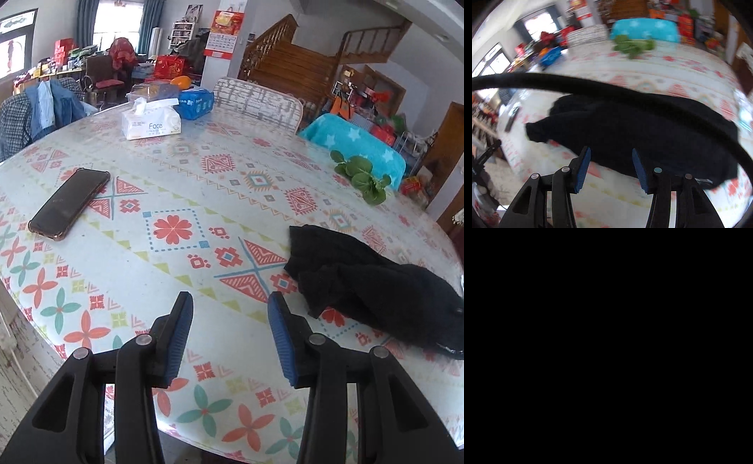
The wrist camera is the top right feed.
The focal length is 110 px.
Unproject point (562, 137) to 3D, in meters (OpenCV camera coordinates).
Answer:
(-0.117, 0.040, 0.243)

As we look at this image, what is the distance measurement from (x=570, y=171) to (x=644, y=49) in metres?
0.519

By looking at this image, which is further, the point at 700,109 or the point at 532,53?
the point at 532,53

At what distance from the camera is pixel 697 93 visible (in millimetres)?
236

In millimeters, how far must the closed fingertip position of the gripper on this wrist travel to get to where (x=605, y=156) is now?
88

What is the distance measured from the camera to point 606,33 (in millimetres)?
610

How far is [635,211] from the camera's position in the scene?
14.8 centimetres

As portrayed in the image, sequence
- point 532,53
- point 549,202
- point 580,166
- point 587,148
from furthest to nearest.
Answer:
point 532,53
point 549,202
point 587,148
point 580,166

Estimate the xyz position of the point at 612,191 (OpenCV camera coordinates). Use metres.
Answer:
(0.003, 0.140, 0.180)

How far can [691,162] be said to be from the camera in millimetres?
158

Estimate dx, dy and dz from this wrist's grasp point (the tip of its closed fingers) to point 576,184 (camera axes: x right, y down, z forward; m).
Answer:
(-0.025, 0.007, -0.066)

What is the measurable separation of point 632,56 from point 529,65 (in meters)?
0.785

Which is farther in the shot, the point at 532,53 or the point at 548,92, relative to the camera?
the point at 532,53

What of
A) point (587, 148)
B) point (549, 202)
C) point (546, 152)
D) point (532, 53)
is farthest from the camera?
point (532, 53)

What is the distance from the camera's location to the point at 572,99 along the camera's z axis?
1.037 ft

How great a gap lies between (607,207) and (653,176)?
0.168 meters

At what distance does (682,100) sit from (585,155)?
0.837ft

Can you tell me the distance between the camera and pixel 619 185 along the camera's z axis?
0.183m

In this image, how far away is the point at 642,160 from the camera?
8.7cm

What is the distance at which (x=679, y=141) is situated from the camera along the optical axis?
183 millimetres

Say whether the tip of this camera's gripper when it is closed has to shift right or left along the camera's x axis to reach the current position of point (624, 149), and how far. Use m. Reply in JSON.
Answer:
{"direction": "right", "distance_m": 0.026}

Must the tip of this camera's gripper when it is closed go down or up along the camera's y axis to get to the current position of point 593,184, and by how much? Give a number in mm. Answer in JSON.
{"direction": "down", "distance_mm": 97}

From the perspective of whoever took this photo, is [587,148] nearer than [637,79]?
Yes

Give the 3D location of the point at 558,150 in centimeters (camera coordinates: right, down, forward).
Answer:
(-14.0, 7.8, 25.6)

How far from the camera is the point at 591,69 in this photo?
16.05 inches

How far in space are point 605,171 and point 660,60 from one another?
422 millimetres

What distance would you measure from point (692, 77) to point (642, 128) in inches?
10.98
